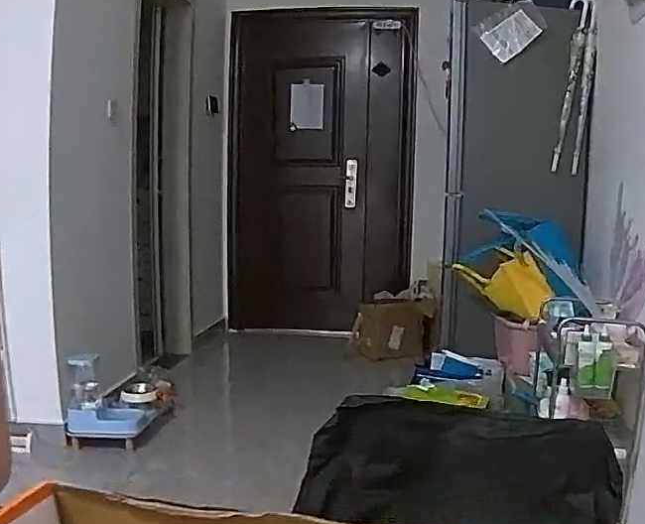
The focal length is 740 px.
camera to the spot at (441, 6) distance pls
4.42 metres.

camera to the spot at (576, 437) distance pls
1.05 metres.

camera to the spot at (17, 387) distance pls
2.73 metres.

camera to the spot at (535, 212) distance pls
2.82 metres.

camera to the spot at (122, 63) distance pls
3.21 metres.

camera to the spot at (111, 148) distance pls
3.17 metres.

